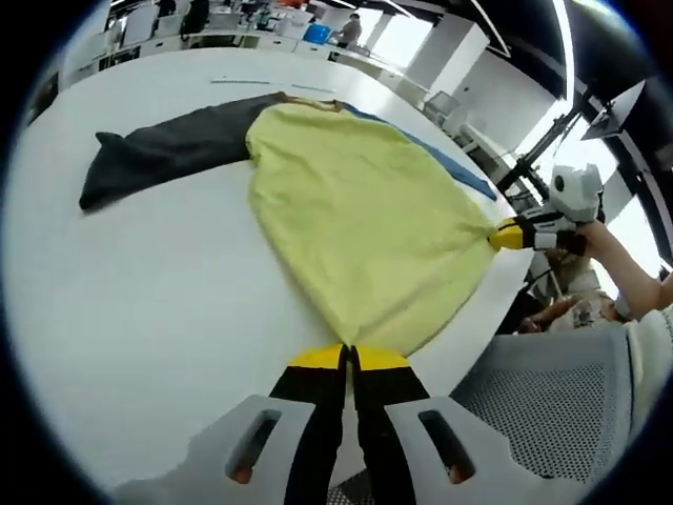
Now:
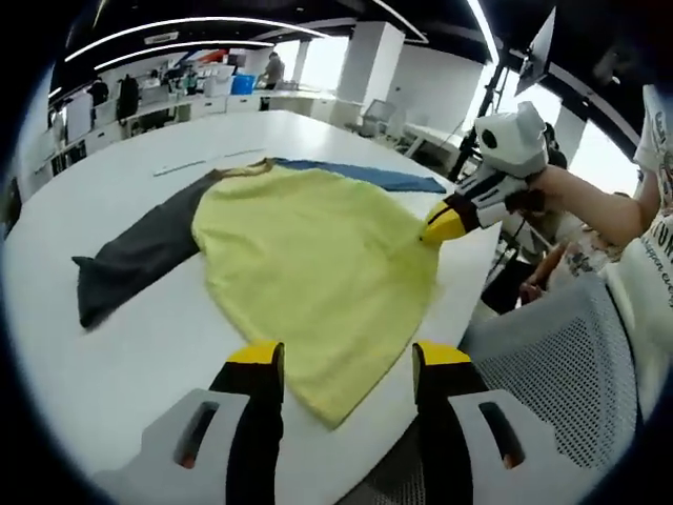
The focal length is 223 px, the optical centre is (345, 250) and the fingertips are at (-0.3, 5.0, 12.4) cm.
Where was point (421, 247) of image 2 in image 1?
[484, 244]
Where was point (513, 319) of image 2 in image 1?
[535, 341]
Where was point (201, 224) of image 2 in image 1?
[258, 134]
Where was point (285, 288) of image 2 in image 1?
[340, 225]
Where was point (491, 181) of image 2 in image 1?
[551, 216]
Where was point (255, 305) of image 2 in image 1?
[304, 232]
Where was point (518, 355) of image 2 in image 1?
[531, 376]
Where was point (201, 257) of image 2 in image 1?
[250, 165]
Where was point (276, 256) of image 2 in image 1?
[335, 190]
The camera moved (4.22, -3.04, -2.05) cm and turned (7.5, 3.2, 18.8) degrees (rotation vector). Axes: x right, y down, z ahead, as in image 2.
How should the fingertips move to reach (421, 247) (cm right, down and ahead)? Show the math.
In image 1: (484, 244)
Lens distortion: too large to triangulate
Depth by eye: about 25.7 cm
Right of the camera: about 9.0 cm
Down from the camera: about -0.3 cm
Offset = (right, down, depth) - fingertips = (9.0, -0.3, 25.7) - (-0.3, 5.0, 12.4) = (9.3, -5.3, 13.3) cm
Would the fingertips close on that exact spot? no
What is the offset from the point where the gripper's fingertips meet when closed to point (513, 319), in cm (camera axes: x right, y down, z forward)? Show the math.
In image 1: (535, 341)
Lens distortion: too large to triangulate
Depth by eye: about 18.9 cm
Right of the camera: about 18.9 cm
Down from the camera: about 7.7 cm
Offset = (right, down, depth) - fingertips = (18.9, 7.7, 18.9) - (-0.3, 5.0, 12.4) = (19.2, 2.7, 6.5) cm
Would the fingertips close on that exact spot? no
